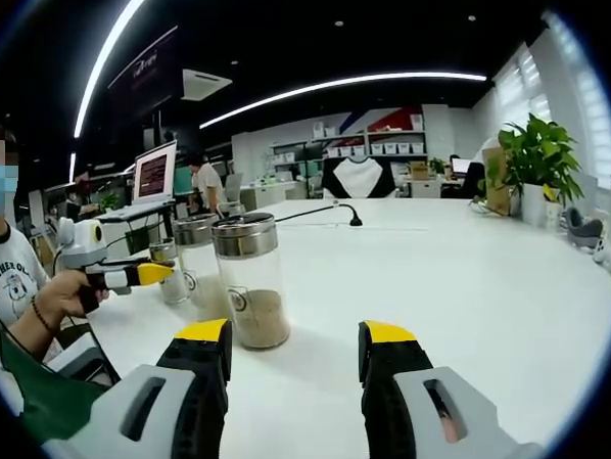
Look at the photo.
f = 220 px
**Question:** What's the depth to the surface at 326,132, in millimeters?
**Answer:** Close to 4983 millimeters.

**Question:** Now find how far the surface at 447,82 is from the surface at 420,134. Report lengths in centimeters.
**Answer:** Approximately 145.8 centimeters.

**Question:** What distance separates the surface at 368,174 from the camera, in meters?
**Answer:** That's 1.314 meters.

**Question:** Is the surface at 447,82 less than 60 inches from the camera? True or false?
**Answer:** False

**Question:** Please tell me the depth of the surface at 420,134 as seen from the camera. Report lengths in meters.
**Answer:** Looks like 4.051 meters.

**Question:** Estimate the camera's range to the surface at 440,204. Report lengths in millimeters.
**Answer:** About 810 millimeters from the camera.

